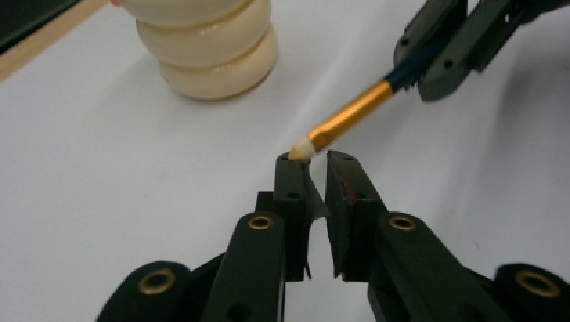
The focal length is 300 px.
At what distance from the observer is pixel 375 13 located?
0.293 m

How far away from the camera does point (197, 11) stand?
0.598 feet

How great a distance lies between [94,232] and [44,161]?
92 mm

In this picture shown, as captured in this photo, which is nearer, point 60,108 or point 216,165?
point 216,165

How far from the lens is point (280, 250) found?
6.4cm

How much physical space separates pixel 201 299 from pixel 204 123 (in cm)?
19.3

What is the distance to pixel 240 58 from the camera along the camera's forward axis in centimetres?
22.6

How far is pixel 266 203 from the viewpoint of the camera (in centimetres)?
8.8

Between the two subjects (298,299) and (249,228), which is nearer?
(249,228)

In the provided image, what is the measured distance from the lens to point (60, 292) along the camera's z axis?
0.588ft

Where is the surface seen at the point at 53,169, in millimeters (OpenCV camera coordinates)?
(-183, 7, 235)

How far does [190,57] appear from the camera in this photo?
21.1cm

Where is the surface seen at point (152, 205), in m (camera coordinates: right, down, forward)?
(-0.091, 0.030, 0.206)

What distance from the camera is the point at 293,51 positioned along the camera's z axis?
274 millimetres

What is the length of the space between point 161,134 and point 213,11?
0.105m

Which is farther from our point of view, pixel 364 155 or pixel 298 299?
pixel 364 155

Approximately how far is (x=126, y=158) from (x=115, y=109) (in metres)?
0.060

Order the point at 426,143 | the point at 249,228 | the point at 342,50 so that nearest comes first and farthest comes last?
the point at 249,228 < the point at 426,143 < the point at 342,50

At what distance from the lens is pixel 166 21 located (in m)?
0.189

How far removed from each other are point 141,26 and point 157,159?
0.094 metres

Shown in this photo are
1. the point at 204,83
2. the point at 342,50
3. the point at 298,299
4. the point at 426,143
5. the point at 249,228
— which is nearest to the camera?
the point at 249,228

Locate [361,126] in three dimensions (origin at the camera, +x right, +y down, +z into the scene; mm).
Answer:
(57, -26, 221)

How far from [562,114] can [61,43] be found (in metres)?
0.477
